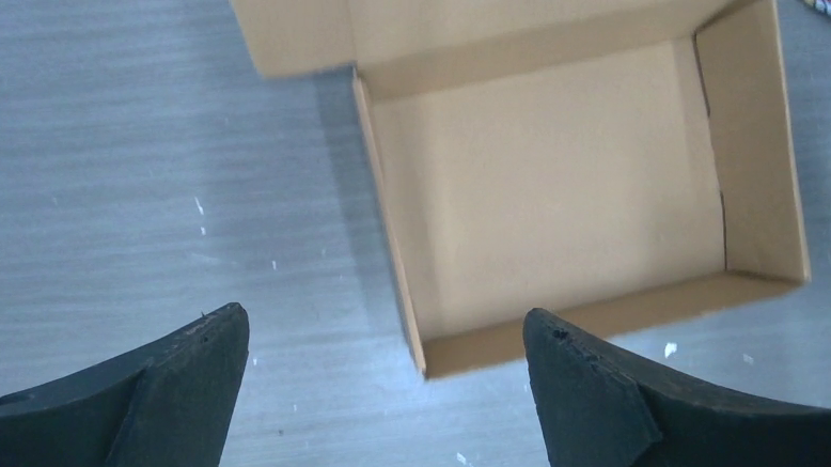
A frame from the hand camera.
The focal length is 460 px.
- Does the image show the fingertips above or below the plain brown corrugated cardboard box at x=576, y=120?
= below
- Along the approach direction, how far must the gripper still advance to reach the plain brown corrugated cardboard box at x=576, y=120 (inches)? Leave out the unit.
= 8.4
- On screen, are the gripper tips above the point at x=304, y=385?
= yes
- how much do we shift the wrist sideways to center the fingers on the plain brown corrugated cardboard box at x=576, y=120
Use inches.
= right 5.4
